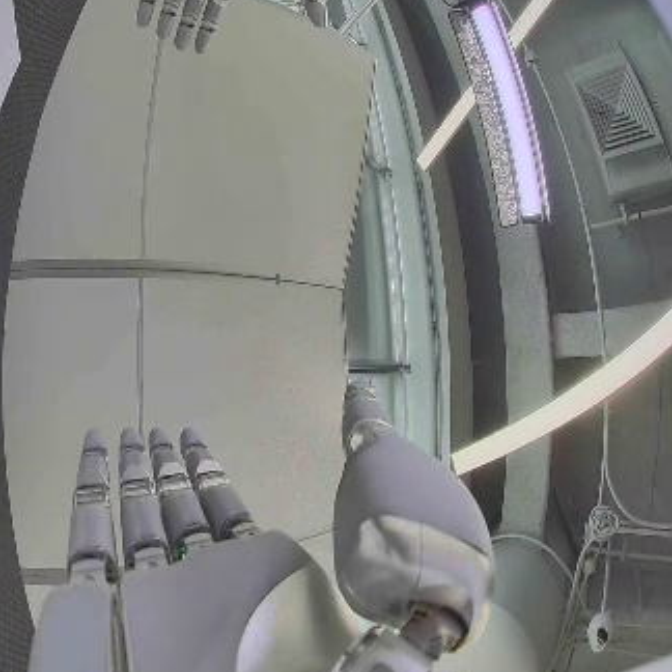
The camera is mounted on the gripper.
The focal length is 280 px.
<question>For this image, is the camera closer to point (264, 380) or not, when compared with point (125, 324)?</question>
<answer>no</answer>
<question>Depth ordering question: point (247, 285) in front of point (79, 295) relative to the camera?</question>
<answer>no</answer>
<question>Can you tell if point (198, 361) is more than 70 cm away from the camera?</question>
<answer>yes</answer>
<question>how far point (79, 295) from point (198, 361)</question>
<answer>approximately 46.8 cm</answer>
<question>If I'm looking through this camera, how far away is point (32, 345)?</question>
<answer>approximately 54.7 cm</answer>
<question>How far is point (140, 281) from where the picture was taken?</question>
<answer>approximately 80.0 cm</answer>
